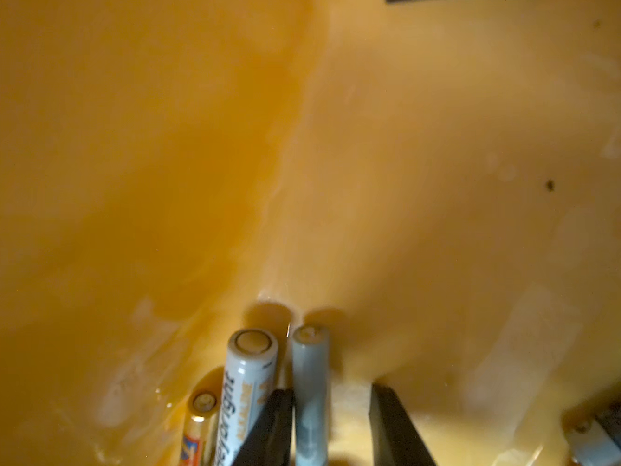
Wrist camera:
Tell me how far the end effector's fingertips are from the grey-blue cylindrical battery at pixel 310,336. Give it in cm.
2.4
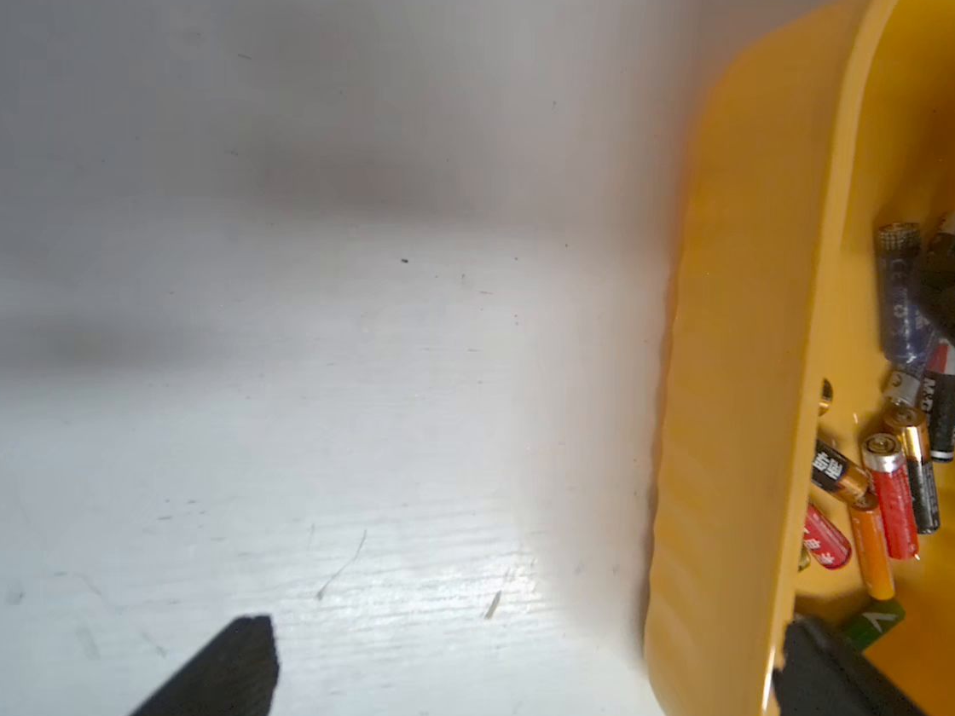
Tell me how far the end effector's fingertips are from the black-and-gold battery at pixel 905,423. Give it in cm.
19.1
